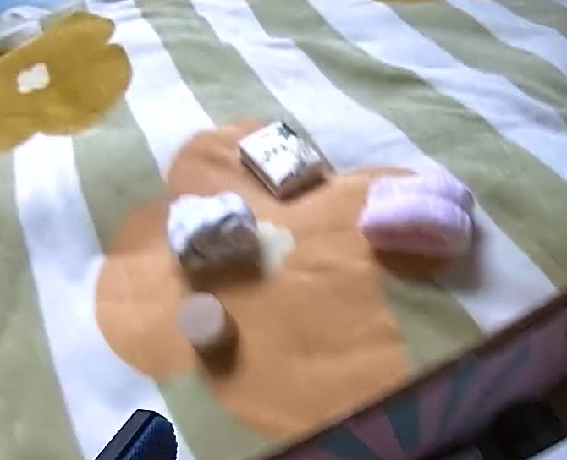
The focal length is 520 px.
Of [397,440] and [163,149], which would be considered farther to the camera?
[163,149]

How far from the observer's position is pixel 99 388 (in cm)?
34.6

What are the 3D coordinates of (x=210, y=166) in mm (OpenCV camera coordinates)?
(-70, -61, 488)

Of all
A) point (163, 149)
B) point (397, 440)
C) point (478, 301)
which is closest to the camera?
point (397, 440)

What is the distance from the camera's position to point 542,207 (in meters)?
0.389

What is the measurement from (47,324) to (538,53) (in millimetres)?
582

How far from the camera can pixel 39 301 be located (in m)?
0.400

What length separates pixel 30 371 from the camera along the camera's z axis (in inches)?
14.09

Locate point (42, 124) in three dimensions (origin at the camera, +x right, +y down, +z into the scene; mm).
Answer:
(-283, -126, 550)

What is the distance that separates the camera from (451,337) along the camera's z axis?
341 millimetres

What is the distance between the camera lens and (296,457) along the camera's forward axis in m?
0.230

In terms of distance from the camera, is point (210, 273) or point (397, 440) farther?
point (210, 273)

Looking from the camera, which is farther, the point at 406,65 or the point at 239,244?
the point at 406,65

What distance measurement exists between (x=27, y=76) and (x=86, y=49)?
86 millimetres

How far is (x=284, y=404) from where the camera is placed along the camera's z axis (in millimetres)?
324

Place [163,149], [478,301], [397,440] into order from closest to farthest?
[397,440] → [478,301] → [163,149]

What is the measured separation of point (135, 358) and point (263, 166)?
19.6 cm

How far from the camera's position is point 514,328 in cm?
25.1

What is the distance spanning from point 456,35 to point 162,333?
473 mm

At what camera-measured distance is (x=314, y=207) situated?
17.06 inches

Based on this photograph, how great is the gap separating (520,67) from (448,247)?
0.288 m

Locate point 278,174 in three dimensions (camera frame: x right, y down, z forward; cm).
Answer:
(-0.5, -4.8, 44.7)

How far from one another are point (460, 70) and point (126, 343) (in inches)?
16.92
